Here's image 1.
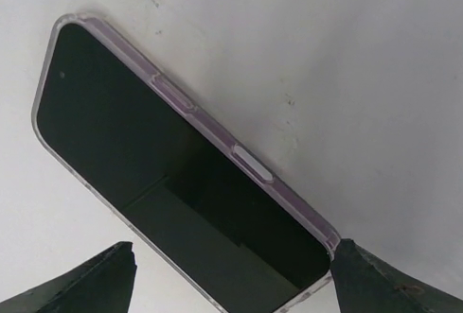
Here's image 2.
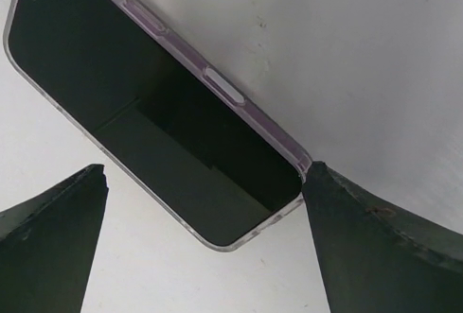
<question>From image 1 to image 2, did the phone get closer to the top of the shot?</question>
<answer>yes</answer>
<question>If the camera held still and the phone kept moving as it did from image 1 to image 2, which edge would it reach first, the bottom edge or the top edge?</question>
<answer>the top edge</answer>
